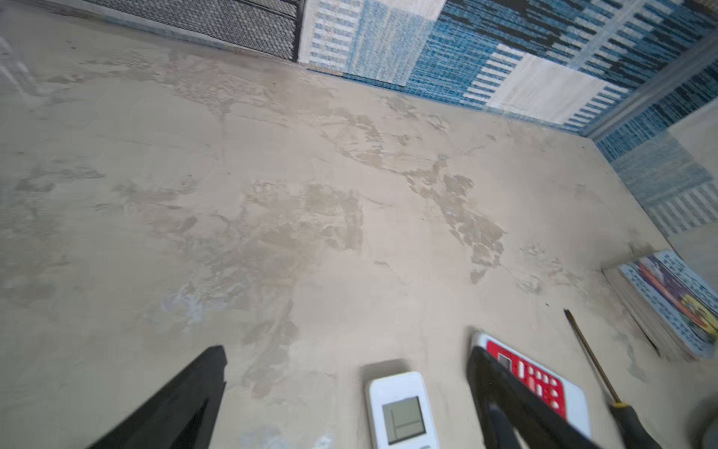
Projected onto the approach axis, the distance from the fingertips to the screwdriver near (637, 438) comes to 7.7 centimetres.
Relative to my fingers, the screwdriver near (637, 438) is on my right.
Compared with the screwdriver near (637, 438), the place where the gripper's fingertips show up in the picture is higher.
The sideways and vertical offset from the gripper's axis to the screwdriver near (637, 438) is 31.3 centimetres right and 23.0 centimetres down.
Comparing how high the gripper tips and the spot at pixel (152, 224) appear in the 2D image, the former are lower.
